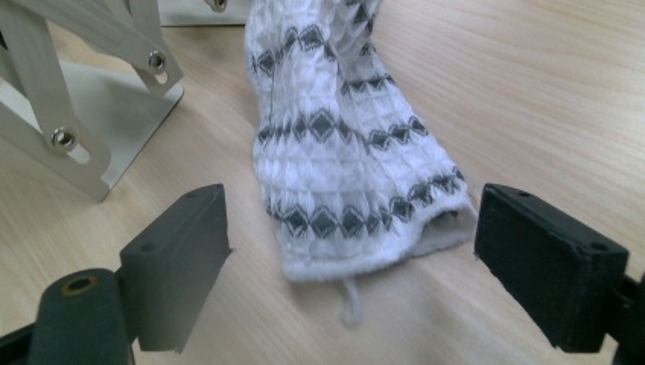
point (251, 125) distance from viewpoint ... 7.3 in
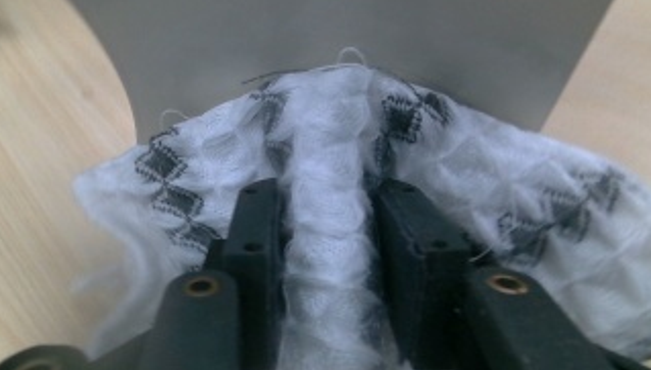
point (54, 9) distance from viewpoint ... 9.6 in
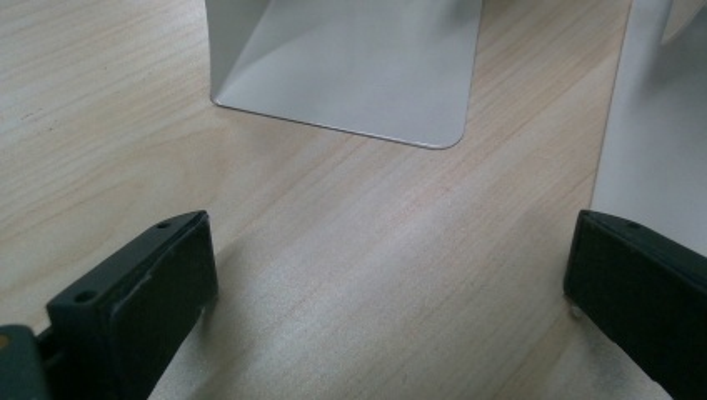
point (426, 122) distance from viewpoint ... 4.8 in
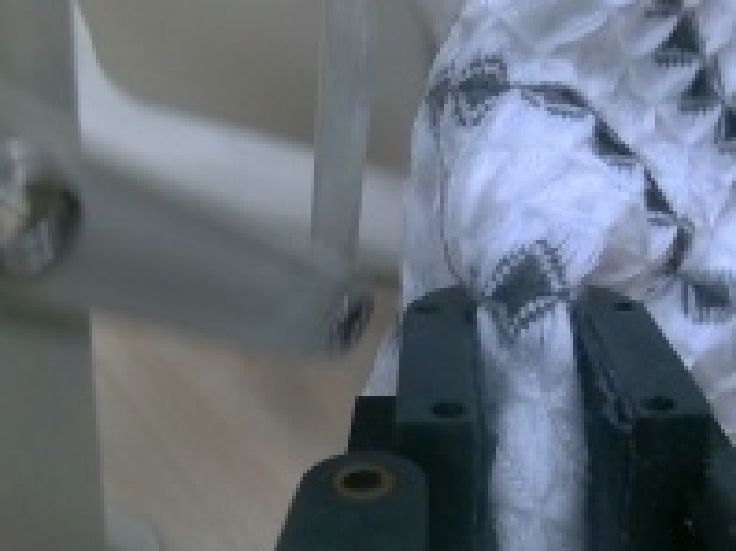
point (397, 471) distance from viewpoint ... 2.8 in
